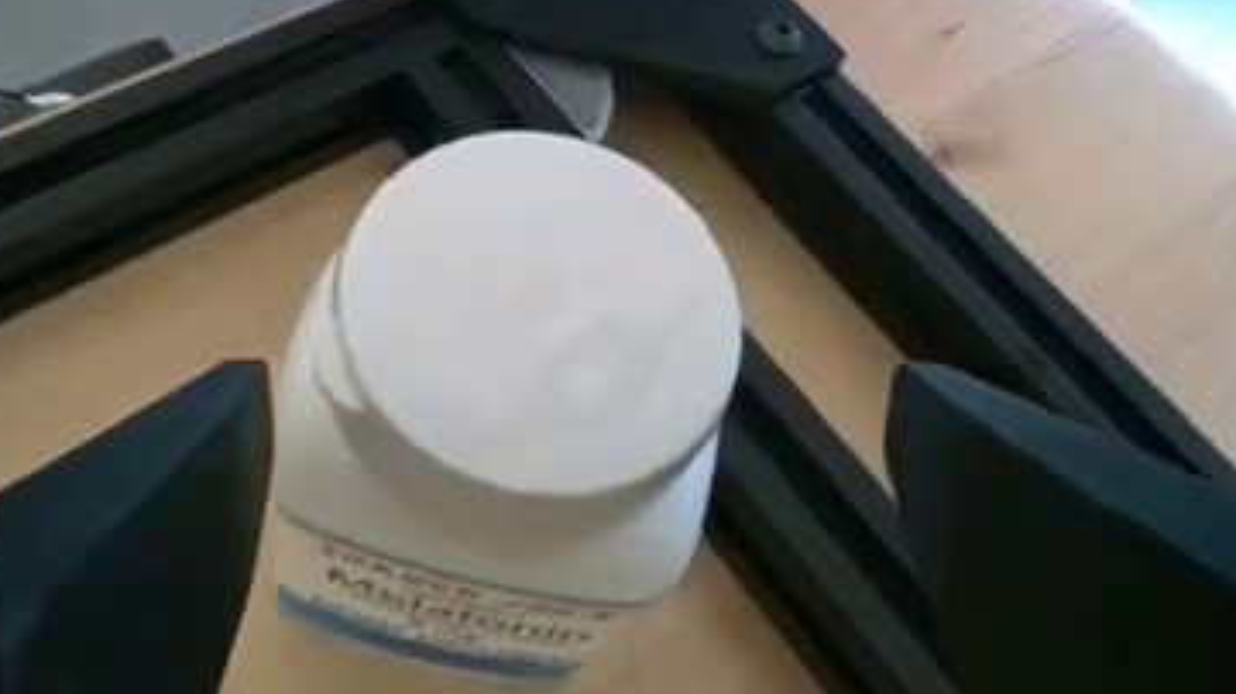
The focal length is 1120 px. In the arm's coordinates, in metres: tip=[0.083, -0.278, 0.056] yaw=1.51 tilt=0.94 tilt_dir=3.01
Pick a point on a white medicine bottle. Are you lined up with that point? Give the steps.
White medicine bottle: at (516, 420)
Going straight down, the gripper lands at: (610, 404)
Gap right in the image ≈ -0.010 m
Gap up in the image ≈ -0.007 m
Image right, in the arm's axes = (cos(yaw), sin(yaw)) = (cos(1.51), sin(1.51)) = (0.061, 0.998)
Image up, in the arm's axes = (-sin(yaw), cos(yaw)) = (-0.998, 0.061)
Move = gap right × image right + gap up × image up = -0.010 × (0.061, 0.998) + (-0.007) × (-0.998, 0.061) = (0.006, -0.010) m
Goal = tip + move = (0.083, -0.278) + (0.006, -0.010) = (0.089, -0.288) m
Length of the move = √(0.006² + (-0.010)²) = 0.012 m
Lined up (within 0.02 m)? 0.012 < 0.02, so yes
